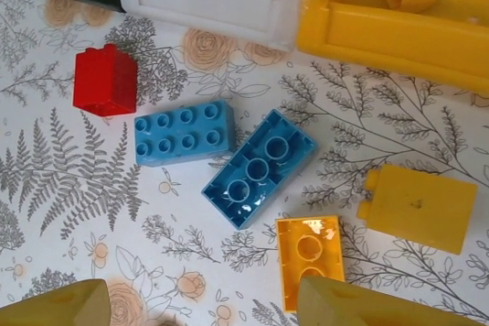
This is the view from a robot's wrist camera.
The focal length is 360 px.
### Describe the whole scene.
Toy bricks in red, blue and yellow shades are spread over a white surface with a pattern of ferns, branches and peach-coloured flowers. Parts of a white container and a yellow one show along the top edge. Two yellowish gripper fingers reach in from the bottom.

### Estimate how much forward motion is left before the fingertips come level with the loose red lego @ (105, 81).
6.6 inches

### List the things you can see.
A red brick, two blue bricks, yellow and yellow-orange bricks, a white container, a yellow container, and two gripper fingers on a floral surface.

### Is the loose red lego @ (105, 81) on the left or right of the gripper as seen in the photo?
left

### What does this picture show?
Several colourful toy building bricks lie scattered on a white surface printed with leaves and flowers.

